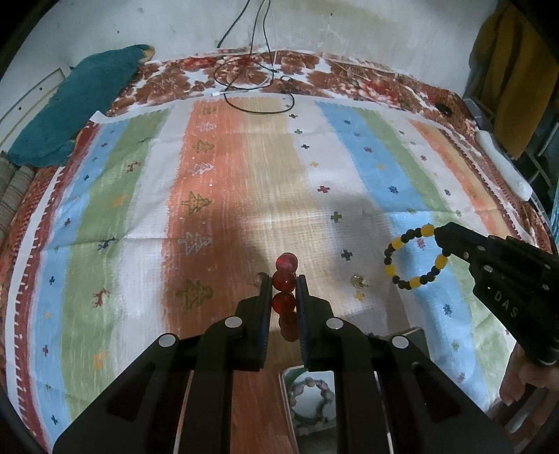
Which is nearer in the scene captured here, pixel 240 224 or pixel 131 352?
pixel 131 352

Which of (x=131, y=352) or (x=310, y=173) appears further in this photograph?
(x=310, y=173)

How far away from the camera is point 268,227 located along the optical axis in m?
0.278

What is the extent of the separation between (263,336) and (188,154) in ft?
1.161

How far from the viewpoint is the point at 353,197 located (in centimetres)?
32.2

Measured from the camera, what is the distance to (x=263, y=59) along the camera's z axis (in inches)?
23.63

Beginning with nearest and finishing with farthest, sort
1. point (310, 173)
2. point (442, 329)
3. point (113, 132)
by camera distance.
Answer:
point (442, 329), point (310, 173), point (113, 132)

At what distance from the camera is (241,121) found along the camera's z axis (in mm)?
405

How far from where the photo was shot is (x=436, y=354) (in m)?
0.194

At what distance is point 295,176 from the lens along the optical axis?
33.4 cm

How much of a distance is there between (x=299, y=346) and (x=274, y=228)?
5.87 inches

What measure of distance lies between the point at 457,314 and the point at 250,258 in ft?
1.048

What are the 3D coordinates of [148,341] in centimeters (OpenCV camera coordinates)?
(-14.5, 11.9, 17.5)

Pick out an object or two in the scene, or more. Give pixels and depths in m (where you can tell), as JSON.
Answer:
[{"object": "striped cloth", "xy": [217, 217], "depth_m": 0.276}, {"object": "yellow-black bracelet", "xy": [413, 258]}]

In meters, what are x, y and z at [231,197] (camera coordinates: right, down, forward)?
(-0.073, -0.047, 0.297)

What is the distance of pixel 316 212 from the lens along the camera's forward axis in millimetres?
295

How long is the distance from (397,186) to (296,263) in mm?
325

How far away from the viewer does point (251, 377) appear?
0.176m
